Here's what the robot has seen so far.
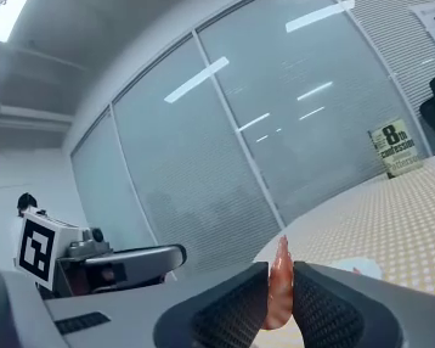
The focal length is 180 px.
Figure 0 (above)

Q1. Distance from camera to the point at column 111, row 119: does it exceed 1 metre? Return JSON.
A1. {"value": true}

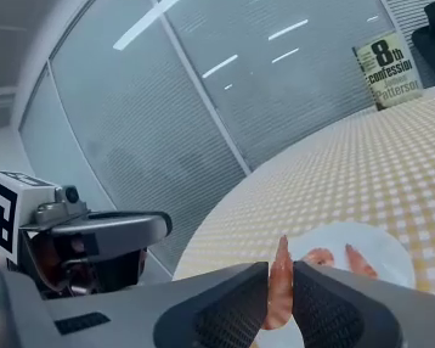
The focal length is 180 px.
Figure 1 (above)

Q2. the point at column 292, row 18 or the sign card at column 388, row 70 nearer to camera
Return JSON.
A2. {"value": "sign card at column 388, row 70"}

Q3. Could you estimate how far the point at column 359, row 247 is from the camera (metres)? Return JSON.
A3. {"value_m": 0.13}

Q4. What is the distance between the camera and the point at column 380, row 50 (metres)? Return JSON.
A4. {"value_m": 0.37}

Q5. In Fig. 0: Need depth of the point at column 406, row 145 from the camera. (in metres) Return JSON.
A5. {"value_m": 0.50}

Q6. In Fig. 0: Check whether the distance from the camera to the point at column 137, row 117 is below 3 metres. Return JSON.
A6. {"value": true}

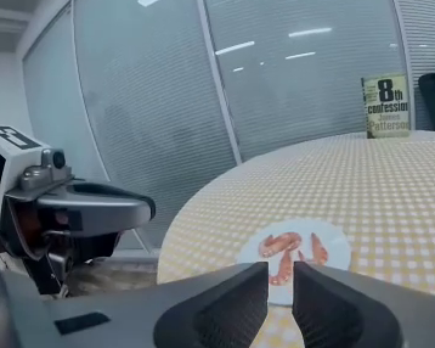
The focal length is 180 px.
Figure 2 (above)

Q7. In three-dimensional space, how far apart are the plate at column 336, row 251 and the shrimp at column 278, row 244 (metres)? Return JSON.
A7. {"value_m": 0.08}

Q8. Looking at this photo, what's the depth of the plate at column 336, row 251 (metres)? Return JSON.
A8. {"value_m": 0.19}

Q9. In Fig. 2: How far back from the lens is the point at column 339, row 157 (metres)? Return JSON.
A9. {"value_m": 0.49}

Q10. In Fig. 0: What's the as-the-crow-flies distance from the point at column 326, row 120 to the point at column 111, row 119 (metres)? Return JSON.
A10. {"value_m": 1.98}

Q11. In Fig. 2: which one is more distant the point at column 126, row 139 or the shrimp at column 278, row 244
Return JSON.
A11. {"value": "point at column 126, row 139"}

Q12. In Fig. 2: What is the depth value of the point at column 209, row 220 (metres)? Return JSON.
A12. {"value_m": 0.41}

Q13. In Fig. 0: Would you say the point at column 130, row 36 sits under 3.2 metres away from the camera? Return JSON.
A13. {"value": true}

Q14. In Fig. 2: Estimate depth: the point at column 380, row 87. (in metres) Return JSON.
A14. {"value_m": 0.46}

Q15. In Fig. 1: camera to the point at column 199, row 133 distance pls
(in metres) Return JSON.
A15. {"value_m": 1.04}

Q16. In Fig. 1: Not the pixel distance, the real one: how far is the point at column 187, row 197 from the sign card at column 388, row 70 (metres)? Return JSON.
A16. {"value_m": 1.21}

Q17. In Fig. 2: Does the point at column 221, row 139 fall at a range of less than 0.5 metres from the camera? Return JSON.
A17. {"value": false}

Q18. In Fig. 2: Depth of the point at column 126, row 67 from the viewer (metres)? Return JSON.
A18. {"value_m": 1.13}

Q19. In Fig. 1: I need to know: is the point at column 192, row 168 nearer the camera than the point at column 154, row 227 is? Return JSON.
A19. {"value": false}

